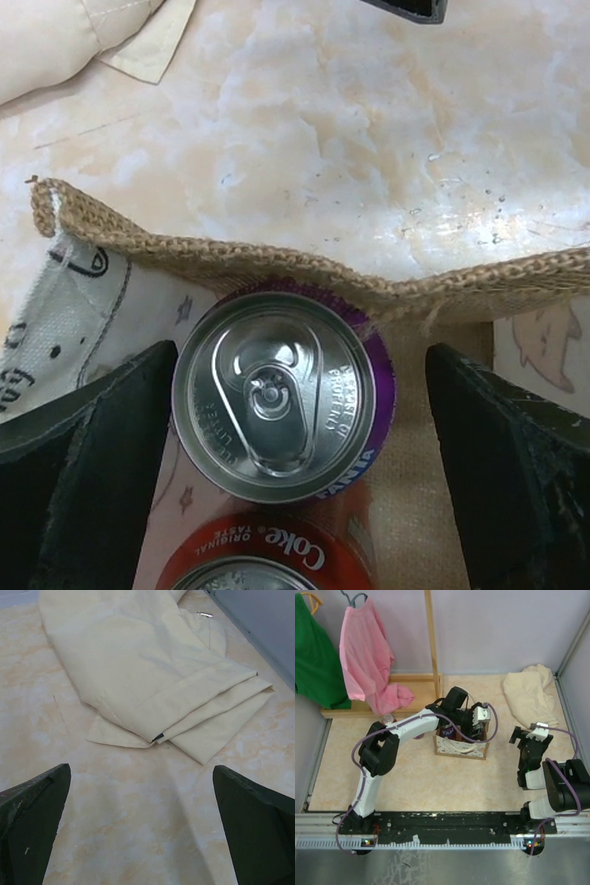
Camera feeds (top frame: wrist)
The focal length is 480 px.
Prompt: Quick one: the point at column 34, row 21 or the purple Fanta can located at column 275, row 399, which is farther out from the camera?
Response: The point at column 34, row 21.

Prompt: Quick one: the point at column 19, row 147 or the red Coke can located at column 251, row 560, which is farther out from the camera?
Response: The point at column 19, row 147.

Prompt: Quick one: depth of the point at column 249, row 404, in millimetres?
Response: 121 mm.

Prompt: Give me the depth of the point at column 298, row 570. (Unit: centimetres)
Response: 11.7 cm.

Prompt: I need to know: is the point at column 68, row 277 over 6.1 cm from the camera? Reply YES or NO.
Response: YES.

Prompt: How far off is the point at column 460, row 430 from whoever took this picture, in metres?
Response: 0.118 m.

